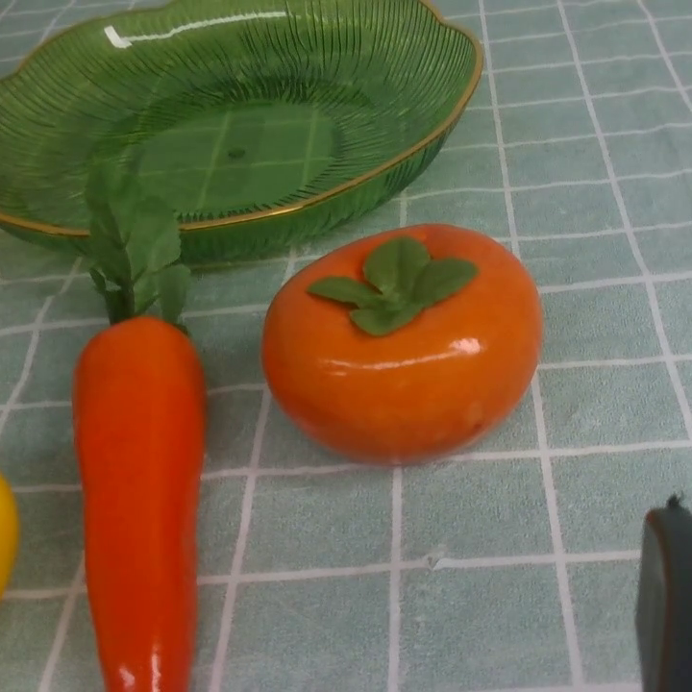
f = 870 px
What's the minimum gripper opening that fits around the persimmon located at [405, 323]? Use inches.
3.4 in
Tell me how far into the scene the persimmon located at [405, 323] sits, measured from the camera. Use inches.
9.8 in
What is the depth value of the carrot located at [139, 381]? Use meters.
0.269 m
